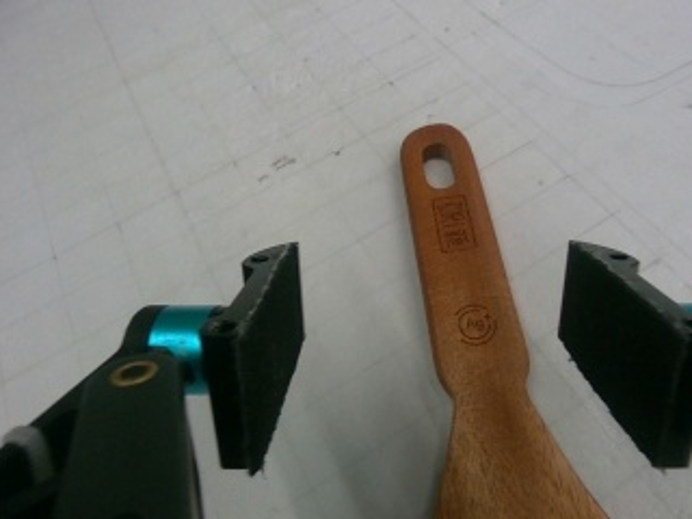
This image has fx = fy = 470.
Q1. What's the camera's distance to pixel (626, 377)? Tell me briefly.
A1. Pixel (626, 377) appears at a camera distance of 7.5 centimetres.

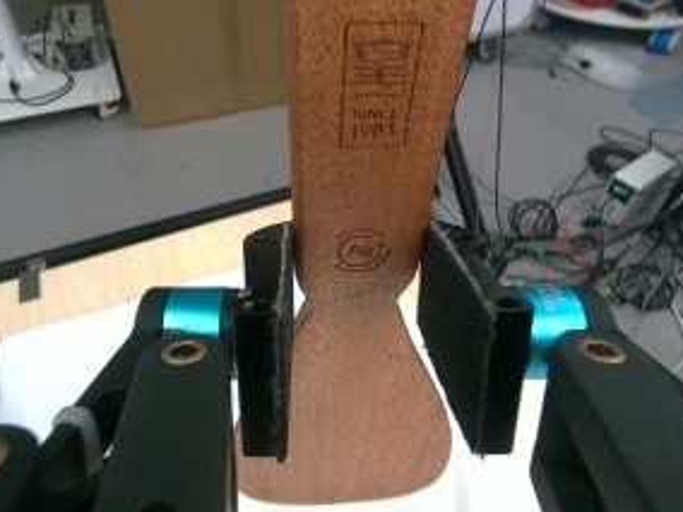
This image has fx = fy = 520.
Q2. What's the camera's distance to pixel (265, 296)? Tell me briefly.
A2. Pixel (265, 296) appears at a camera distance of 7.8 centimetres.

